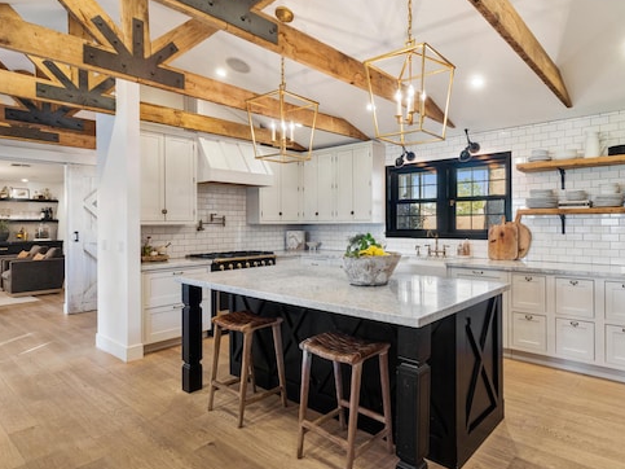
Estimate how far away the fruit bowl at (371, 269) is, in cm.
254.1
